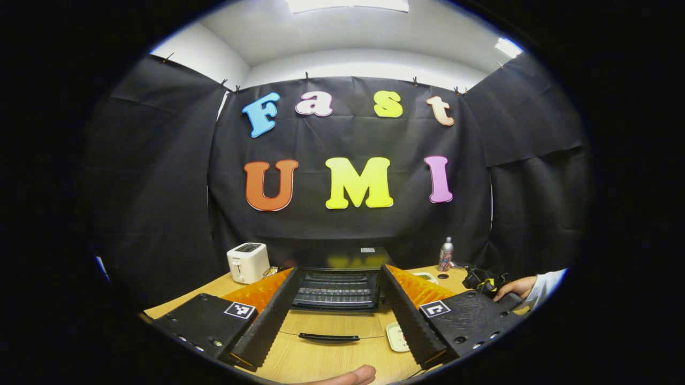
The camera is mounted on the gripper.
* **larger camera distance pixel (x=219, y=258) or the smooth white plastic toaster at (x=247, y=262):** pixel (x=219, y=258)
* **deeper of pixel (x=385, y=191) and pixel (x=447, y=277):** pixel (x=385, y=191)
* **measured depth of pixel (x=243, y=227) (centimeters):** 78
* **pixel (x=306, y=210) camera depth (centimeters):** 79
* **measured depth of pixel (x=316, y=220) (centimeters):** 78
